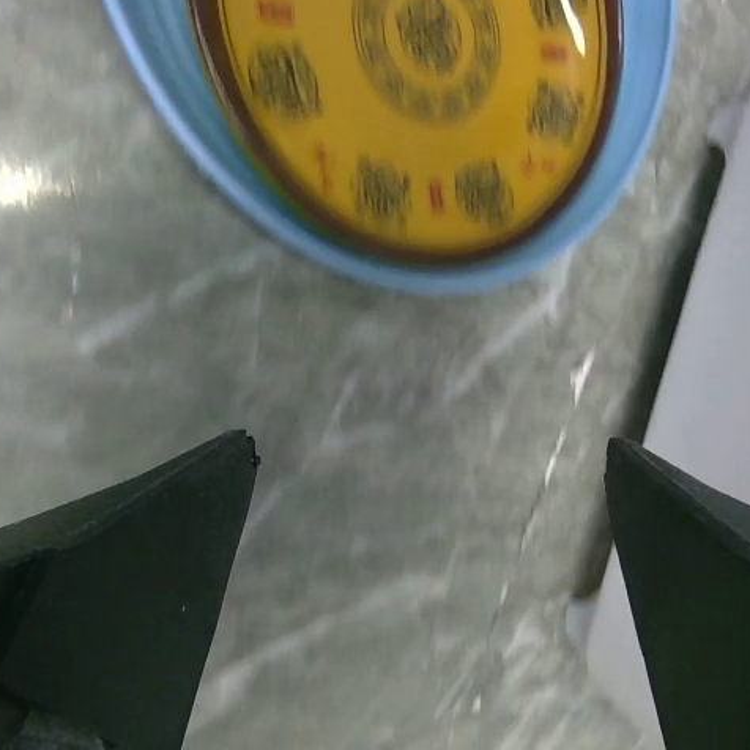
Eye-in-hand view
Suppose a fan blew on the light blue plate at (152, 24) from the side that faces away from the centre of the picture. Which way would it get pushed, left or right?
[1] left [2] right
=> [2] right
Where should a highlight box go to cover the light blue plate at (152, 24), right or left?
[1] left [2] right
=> [1] left
